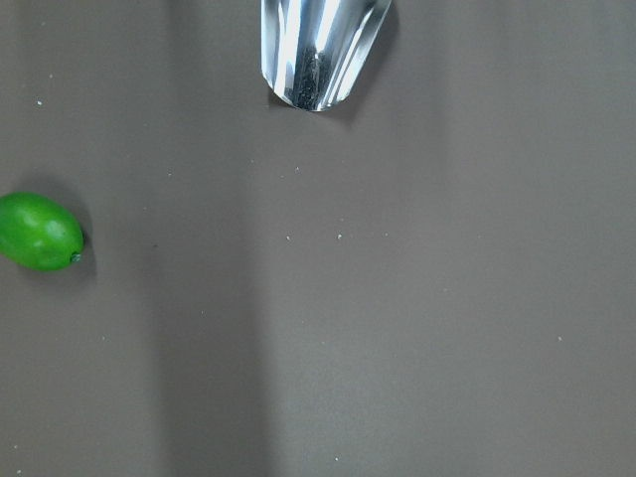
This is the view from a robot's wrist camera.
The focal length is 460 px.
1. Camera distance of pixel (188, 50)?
0.364 m
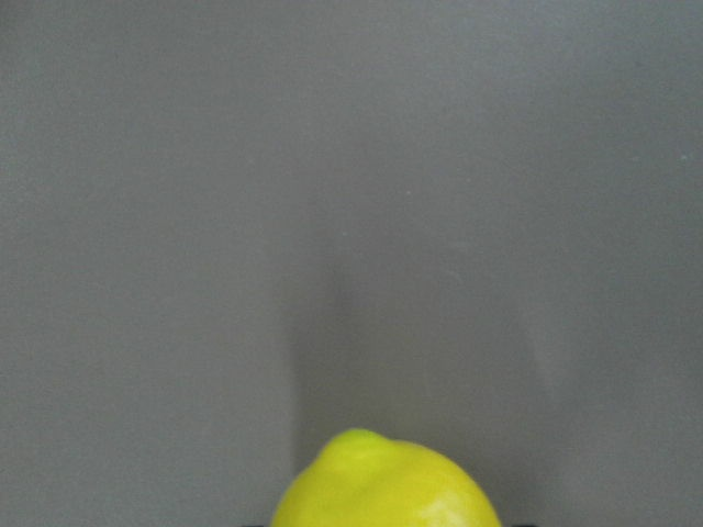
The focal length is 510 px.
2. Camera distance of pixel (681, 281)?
0.171 m
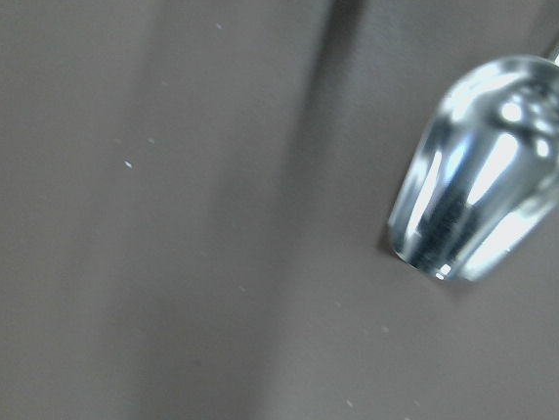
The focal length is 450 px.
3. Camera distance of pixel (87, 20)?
0.331 m
